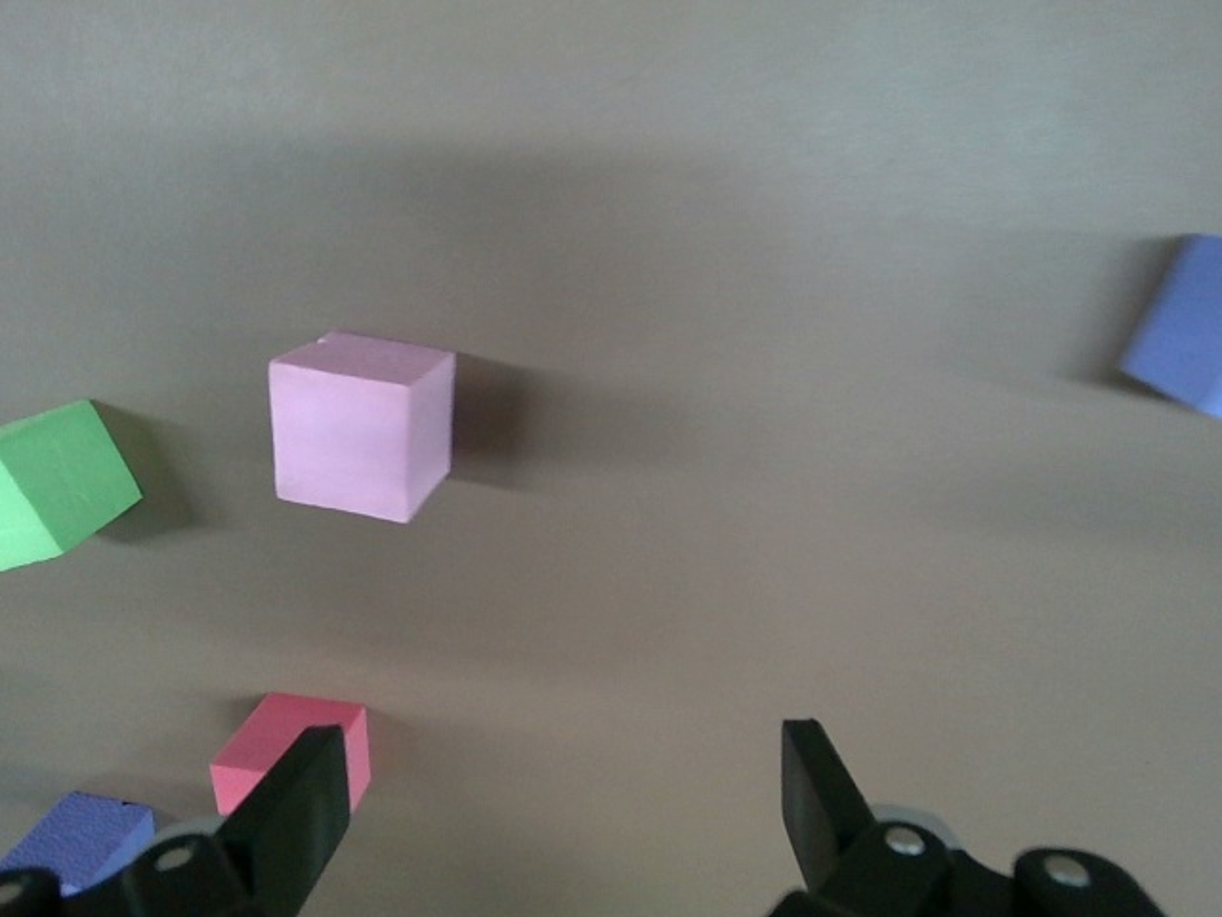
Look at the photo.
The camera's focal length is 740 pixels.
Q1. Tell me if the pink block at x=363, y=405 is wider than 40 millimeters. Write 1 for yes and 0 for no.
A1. 1

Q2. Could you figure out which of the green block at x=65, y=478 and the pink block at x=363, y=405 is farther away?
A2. green block

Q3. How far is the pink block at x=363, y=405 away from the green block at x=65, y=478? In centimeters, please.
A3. 17.9

